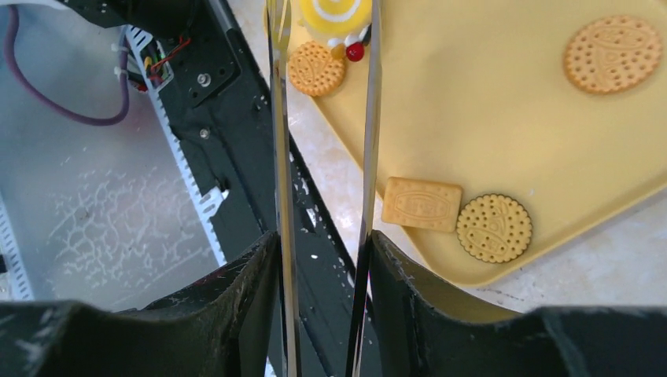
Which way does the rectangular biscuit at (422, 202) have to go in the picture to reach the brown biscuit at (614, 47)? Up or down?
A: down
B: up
B
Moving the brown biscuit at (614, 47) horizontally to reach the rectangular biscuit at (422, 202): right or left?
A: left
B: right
A
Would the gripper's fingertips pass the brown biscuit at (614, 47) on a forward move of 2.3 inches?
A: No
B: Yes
A
